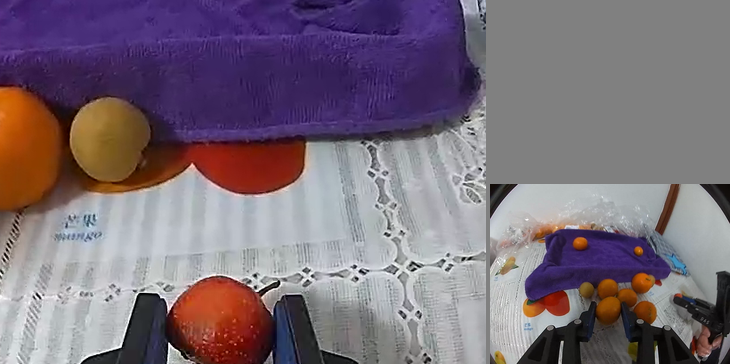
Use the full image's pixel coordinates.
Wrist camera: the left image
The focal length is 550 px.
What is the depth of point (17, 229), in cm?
18.0
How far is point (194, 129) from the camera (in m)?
0.19
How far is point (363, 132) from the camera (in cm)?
17.7
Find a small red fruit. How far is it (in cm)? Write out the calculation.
Position in the image: (221, 338)
Edges: (181, 295), (266, 356)
Apparent size = √((266 - 181)² + (356 - 295)²) = 105 px
True size ≈ 2.1 cm
Distance = focal length × true size / apparent size = 550 × 2.1 / 105 = 11.0 cm
